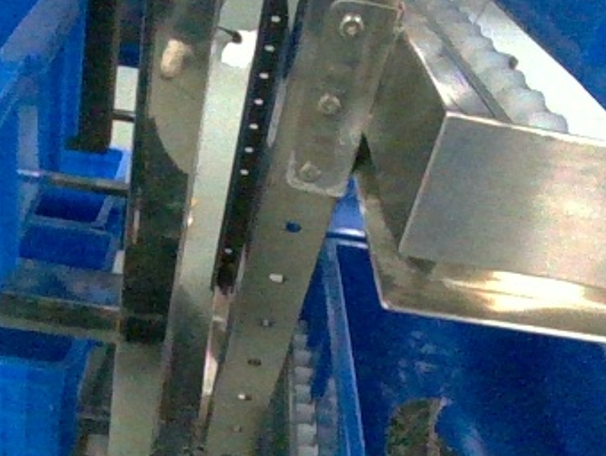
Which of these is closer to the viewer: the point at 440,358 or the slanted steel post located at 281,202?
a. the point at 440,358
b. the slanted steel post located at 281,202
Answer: b
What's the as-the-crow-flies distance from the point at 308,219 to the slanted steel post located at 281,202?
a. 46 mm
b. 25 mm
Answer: b
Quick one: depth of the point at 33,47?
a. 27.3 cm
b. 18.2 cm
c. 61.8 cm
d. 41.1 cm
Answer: d
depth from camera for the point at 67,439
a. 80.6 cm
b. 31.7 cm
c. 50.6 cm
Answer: a
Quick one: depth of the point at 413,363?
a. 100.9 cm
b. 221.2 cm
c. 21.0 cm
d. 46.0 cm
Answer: a
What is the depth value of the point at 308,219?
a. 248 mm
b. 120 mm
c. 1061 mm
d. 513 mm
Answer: d
